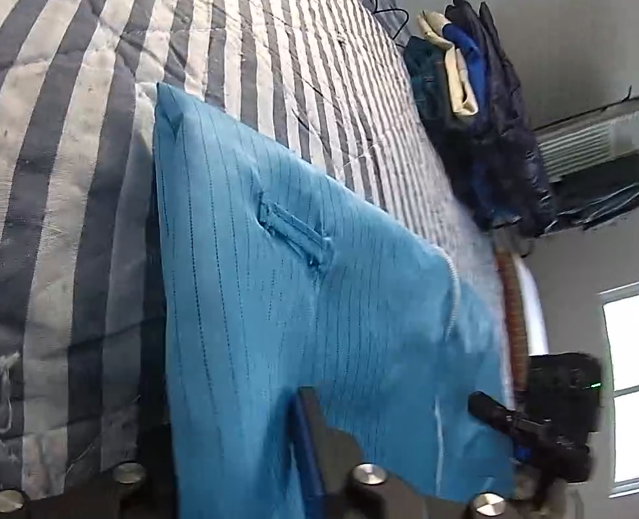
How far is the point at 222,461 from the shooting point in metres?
0.082

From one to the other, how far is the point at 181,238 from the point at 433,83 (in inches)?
22.17

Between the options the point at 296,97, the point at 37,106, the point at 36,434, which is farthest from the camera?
the point at 296,97

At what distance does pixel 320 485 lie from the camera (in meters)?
0.076

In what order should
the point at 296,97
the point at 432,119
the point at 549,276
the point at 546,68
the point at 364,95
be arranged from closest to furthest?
1. the point at 296,97
2. the point at 364,95
3. the point at 432,119
4. the point at 546,68
5. the point at 549,276

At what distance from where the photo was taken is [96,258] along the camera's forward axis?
3.71 inches

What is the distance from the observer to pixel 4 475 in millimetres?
57

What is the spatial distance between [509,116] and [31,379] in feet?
1.848

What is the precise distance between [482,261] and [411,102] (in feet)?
0.834

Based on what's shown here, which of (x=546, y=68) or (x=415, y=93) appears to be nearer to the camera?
(x=415, y=93)

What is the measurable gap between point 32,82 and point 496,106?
523 millimetres

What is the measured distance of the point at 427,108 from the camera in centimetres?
54.1

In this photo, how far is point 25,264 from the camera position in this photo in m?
0.076

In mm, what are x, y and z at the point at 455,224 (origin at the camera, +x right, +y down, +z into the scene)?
(172, -46, 487)

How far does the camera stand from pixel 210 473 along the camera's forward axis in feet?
0.257

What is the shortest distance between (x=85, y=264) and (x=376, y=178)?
238 millimetres

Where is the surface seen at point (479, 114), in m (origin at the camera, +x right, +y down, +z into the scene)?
(0.222, -0.196, 0.490)

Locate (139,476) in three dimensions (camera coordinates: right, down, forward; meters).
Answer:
(-0.036, 0.045, 0.068)

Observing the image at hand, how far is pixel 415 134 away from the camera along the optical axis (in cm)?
47.0

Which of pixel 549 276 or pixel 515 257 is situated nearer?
pixel 515 257

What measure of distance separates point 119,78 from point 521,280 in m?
2.073

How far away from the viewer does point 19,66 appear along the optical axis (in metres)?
0.084

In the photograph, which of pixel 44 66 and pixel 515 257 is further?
pixel 515 257
